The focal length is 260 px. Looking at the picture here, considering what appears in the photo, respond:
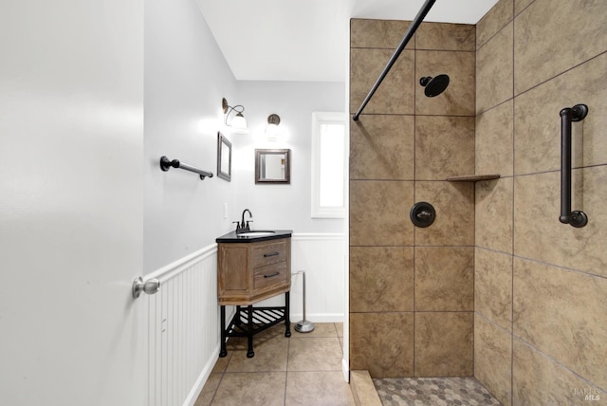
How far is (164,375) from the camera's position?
4.06 ft

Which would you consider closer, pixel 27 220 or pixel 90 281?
pixel 27 220

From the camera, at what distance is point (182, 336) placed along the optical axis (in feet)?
4.75

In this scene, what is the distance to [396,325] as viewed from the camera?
5.45ft

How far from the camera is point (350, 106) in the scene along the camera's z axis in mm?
1674

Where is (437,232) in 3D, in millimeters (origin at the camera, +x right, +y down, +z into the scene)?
(855, 190, 1665)

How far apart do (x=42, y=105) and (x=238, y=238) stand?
5.39 ft

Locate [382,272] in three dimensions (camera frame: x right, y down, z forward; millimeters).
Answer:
(504, 444, 1664)

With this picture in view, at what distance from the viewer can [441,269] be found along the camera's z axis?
5.45ft

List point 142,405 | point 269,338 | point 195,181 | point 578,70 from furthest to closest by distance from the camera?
point 269,338 > point 195,181 > point 578,70 > point 142,405

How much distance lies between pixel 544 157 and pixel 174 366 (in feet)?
6.73

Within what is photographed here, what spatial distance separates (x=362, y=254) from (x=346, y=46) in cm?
141

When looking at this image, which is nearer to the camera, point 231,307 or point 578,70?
point 578,70

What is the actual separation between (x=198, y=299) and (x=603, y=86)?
85.8 inches

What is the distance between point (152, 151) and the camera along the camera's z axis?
3.76 feet

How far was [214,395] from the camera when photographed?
1634 mm

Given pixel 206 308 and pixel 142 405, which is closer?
pixel 142 405

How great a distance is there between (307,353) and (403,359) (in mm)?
766

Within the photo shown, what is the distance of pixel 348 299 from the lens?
1.67 m

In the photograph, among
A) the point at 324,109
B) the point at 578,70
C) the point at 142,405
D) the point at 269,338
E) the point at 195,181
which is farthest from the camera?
the point at 324,109

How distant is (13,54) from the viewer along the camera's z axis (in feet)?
1.33

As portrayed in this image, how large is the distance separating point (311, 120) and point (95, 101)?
7.49ft

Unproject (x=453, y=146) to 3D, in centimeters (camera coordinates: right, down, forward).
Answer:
(96, -36, 166)
